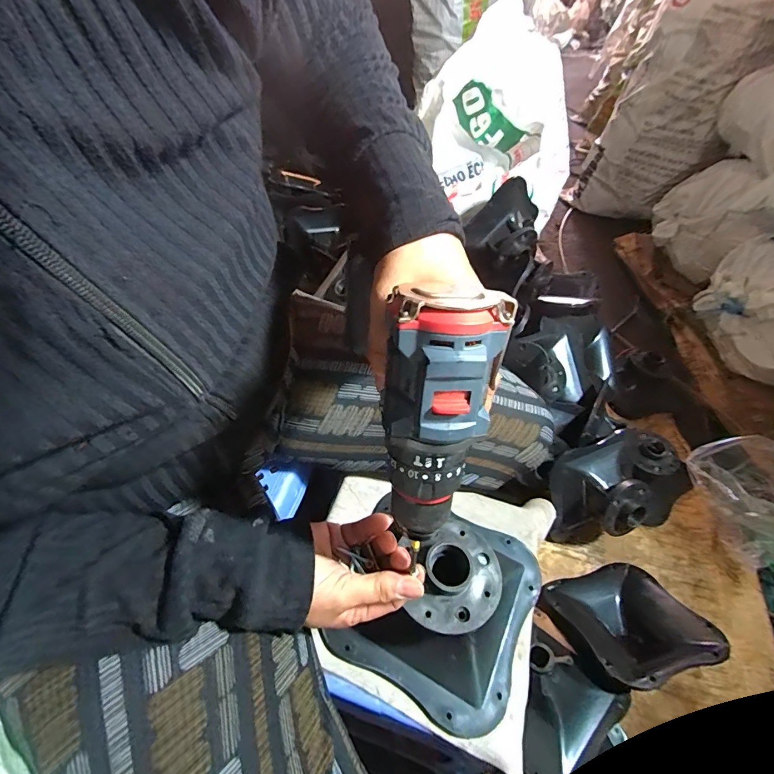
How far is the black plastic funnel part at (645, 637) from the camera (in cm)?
62.8
